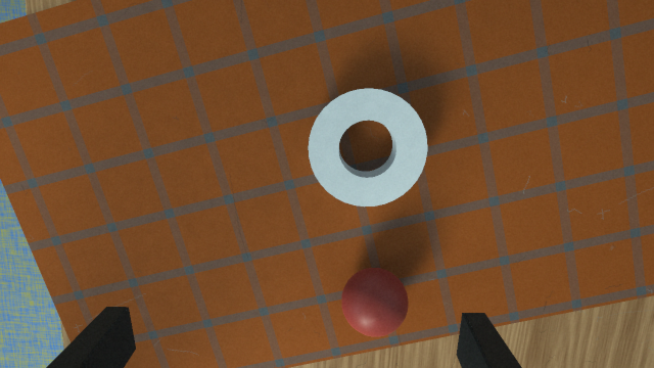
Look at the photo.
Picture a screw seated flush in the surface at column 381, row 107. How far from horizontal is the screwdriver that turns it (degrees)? 90°
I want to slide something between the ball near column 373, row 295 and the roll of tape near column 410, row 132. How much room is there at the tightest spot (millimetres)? 39 millimetres
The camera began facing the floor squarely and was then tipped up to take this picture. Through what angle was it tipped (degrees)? 13°
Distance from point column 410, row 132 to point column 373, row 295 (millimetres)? 93 millimetres
